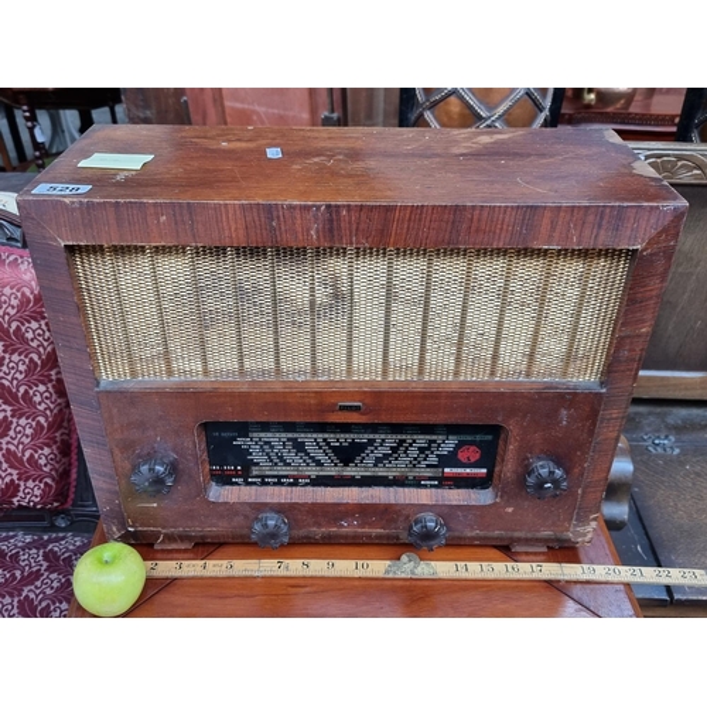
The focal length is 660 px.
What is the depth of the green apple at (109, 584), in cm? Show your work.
Opposite edges: (109, 541), (109, 617)
Actual size: about 10.0 cm
Apparent size = 617 - 541 = 76 px
Distance = focal length * actual size / apparent size = 660 * 10.0 / 76 = 86.8 cm
